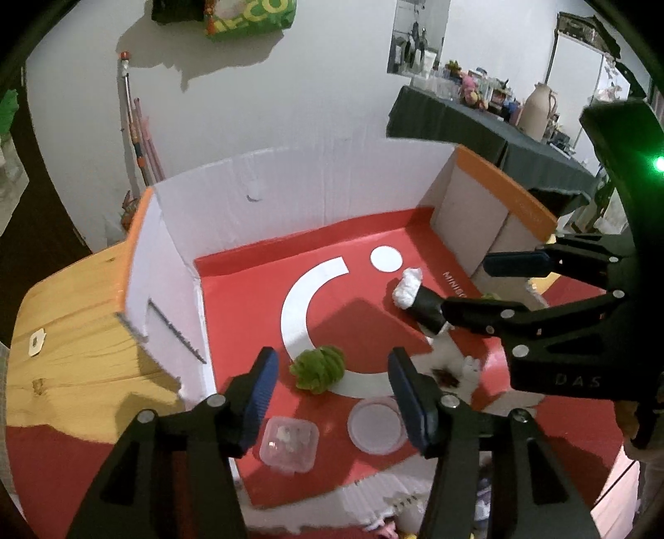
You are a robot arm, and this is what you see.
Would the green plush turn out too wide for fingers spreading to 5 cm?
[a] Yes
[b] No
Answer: b
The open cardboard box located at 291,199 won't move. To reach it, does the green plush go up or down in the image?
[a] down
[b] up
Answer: b
